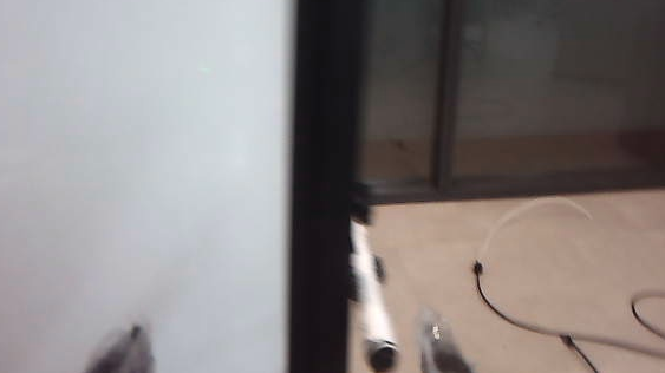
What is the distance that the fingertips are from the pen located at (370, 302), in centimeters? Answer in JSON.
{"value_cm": 21.3}
